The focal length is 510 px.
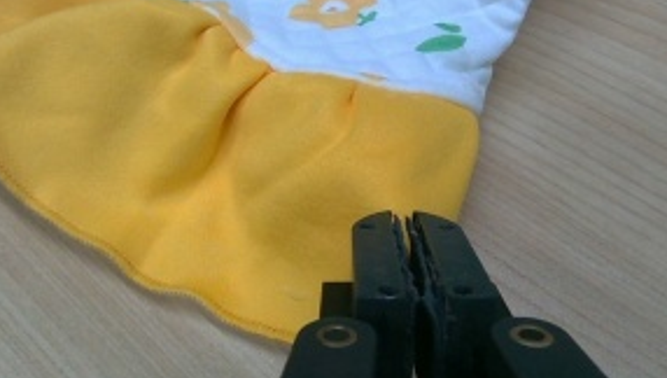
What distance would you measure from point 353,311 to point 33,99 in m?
0.124

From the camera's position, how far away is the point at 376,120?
138 mm

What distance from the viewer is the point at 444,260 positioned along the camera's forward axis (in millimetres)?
84

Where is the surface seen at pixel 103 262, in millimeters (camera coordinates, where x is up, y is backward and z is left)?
(-20, -137, 61)

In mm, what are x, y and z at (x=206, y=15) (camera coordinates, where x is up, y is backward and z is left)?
(57, -174, 42)

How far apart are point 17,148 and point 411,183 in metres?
0.110

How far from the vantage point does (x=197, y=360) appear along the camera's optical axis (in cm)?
12.7

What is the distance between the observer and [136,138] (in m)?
0.151

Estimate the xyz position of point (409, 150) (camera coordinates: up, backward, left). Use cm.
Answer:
(1.0, -13.1, -2.0)

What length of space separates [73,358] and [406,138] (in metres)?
0.103

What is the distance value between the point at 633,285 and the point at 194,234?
4.53 inches

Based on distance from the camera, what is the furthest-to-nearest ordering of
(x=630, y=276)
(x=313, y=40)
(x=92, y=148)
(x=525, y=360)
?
(x=313, y=40) > (x=92, y=148) > (x=630, y=276) > (x=525, y=360)

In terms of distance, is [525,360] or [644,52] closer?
[525,360]

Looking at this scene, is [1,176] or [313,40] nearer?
[1,176]

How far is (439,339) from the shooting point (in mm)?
75

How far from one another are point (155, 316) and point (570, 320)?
0.107 meters

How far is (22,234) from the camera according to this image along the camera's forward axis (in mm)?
149

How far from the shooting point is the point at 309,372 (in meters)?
0.062

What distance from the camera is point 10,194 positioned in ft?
0.514

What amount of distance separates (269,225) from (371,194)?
27 mm

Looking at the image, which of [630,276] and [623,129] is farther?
[623,129]

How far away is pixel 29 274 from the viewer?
14.4cm

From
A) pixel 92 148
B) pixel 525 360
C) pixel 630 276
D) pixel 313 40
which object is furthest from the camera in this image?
pixel 313 40
